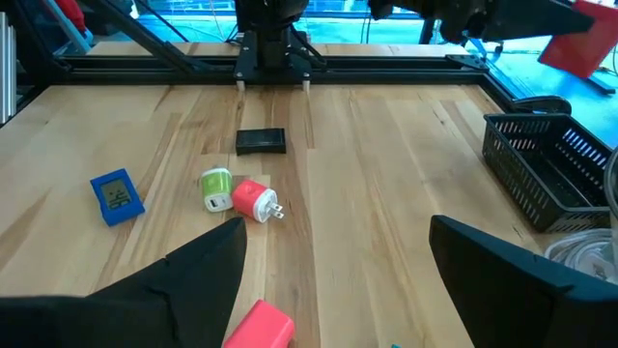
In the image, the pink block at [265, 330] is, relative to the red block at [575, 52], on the left.
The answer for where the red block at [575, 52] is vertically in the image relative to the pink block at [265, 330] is up.
